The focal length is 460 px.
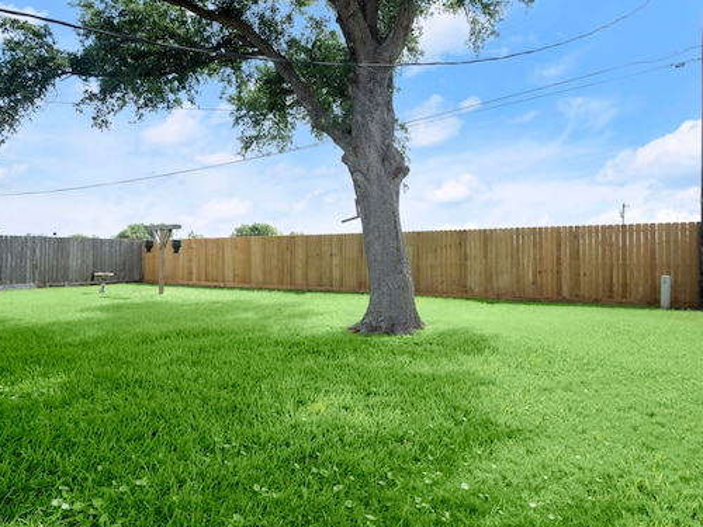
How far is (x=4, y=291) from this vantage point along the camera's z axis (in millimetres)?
13291

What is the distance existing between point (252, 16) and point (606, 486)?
8.53 meters

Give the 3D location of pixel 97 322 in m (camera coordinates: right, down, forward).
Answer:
(-3.59, 0.84, 6.69)

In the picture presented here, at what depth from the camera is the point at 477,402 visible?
123 inches

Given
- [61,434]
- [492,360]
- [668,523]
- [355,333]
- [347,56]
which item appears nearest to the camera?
[668,523]

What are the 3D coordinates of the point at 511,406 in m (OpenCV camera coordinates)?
(1.06, 0.95, 3.04)

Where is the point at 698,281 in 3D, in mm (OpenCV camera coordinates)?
(6382, 339, 8337)

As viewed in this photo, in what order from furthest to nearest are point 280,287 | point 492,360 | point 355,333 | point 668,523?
point 280,287, point 355,333, point 492,360, point 668,523

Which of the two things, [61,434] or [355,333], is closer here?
[61,434]

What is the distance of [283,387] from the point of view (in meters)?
3.36

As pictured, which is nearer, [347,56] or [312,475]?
[312,475]

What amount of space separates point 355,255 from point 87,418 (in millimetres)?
9956

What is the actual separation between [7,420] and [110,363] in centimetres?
143

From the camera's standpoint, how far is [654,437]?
8.45 feet

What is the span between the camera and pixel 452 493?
1993mm

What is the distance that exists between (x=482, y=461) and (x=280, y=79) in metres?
7.47

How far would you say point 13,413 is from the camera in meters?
2.74

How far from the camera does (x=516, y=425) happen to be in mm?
2740

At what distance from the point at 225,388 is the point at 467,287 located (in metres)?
8.27

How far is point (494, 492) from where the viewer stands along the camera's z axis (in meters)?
2.02

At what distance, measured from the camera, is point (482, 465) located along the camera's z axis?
225 centimetres

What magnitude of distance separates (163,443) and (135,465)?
226 mm
